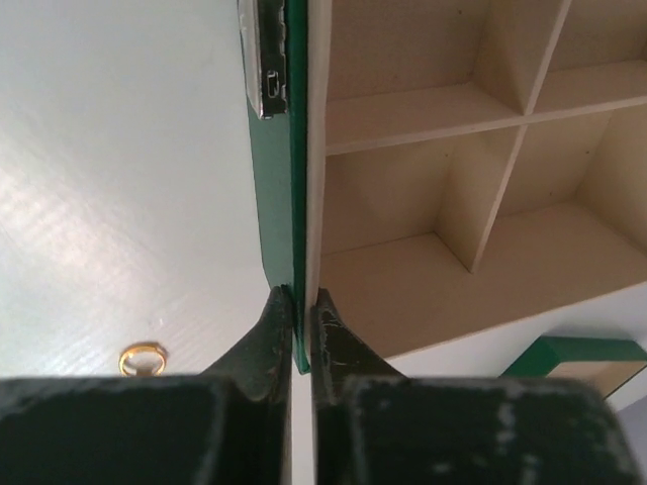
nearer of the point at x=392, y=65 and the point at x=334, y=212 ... point at x=392, y=65
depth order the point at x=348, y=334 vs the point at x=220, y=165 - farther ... point at x=220, y=165
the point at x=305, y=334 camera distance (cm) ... 10.1
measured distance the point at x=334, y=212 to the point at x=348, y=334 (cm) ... 7.4
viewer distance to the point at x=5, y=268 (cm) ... 15.1
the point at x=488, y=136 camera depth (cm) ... 15.1
